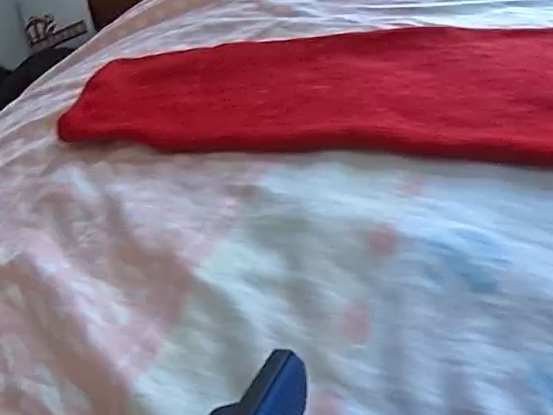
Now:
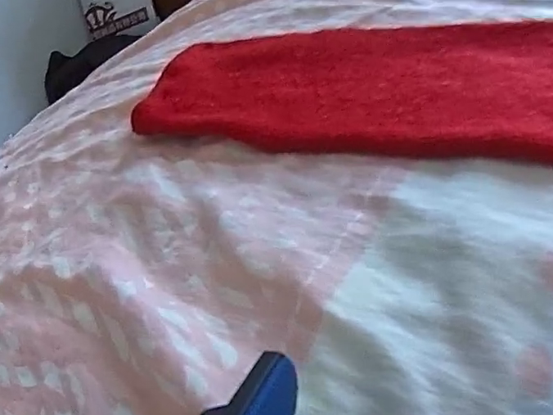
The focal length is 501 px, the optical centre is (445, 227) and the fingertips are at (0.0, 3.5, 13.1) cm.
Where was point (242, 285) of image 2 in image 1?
[136, 261]
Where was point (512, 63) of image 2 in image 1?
[378, 67]
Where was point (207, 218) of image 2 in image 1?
[113, 209]
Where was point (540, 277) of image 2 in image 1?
[365, 244]
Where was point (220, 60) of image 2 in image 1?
[133, 74]
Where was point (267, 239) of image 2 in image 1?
[157, 223]
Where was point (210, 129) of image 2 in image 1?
[121, 135]
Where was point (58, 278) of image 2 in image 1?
out of view
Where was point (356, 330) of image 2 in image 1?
[216, 290]
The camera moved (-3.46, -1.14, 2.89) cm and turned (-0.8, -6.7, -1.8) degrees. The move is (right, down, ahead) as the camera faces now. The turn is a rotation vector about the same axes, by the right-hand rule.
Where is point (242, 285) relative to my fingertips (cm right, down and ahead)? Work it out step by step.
In image 1: (136, 261)
Lens distortion: noticeable, but triangulation still works here
With the camera's turn undone = (136, 261) rotated by (0.8, 6.7, 1.8) degrees = (211, 244)
Disparity in y = 244 − 285 = -41 px
Pixels from centre = 244 − 227 = 17 px
Depth = (focal length × move down − pixels from centre × move ahead) / disparity = (501 × (-1.14) − 17 × 2.89) / (-41) = (-571.14 − 49.13) / (-41) = -620.27 / (-41) = 15.1 cm
Right of the camera ≈ -6.5 cm
Down from the camera ≈ 1.9 cm
From the fingertips = (right, down, depth) − fingertips = (-6.5, 1.9, 15.1) − (0.0, 3.5, 13.1) = (-6.5, -1.6, 2.0) cm
Between the fingers? no
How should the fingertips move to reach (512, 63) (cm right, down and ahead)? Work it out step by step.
In image 1: (378, 67)
Lens distortion: too large to triangulate
Estimated depth ≈ 22.6 cm
Right of the camera ≈ 3.2 cm
Down from the camera ≈ -7.7 cm
From the fingertips = (right, down, depth) − fingertips = (3.2, -7.7, 22.6) − (0.0, 3.5, 13.1) = (3.2, -11.2, 9.5) cm
Between the fingers? no
